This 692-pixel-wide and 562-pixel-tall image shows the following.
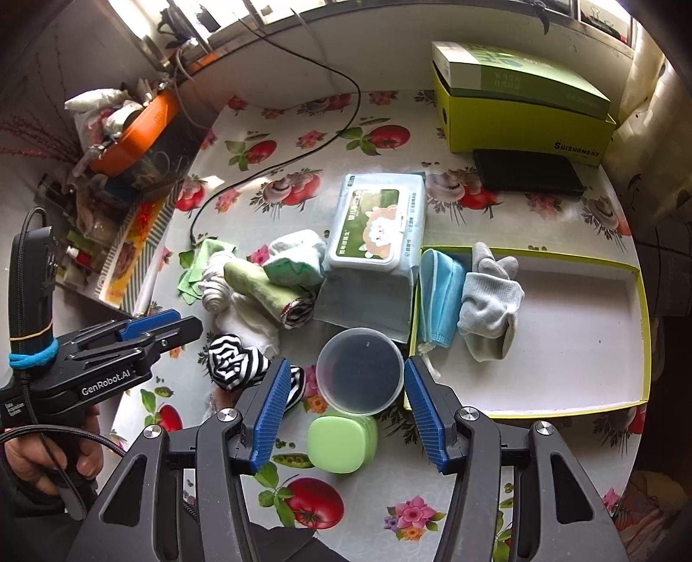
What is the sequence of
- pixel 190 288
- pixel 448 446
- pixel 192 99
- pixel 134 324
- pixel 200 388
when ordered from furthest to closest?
1. pixel 192 99
2. pixel 190 288
3. pixel 200 388
4. pixel 134 324
5. pixel 448 446

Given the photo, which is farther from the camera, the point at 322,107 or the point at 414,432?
the point at 322,107

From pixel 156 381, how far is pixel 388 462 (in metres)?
0.372

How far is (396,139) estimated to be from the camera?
0.361 m

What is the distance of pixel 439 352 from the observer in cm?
24.0

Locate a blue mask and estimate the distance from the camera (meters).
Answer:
(437,298), 0.229 meters

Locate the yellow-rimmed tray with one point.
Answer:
(575, 337)

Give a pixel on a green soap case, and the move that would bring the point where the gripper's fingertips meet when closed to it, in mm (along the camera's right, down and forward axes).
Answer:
(341, 440), offset (-4, 77, 55)

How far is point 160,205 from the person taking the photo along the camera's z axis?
51.6 centimetres

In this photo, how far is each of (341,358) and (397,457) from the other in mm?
118

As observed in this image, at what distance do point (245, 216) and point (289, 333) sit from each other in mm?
214

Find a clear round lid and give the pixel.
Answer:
(358, 369)

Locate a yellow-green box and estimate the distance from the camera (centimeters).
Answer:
(517, 106), 21.8 centimeters

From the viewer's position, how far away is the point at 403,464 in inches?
8.42

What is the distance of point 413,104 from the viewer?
0.390 m

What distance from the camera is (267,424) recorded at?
0.080 meters

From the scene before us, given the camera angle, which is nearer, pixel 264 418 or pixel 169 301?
pixel 264 418

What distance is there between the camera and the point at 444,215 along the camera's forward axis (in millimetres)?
292

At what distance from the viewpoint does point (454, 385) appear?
0.224m

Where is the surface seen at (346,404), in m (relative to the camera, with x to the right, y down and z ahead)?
(0.001, 0.087, 0.197)

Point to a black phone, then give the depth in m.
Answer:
(527, 177), 0.267 m

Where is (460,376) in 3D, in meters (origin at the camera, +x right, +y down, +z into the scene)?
(0.108, 0.078, 0.226)

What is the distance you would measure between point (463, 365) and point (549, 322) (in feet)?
0.343
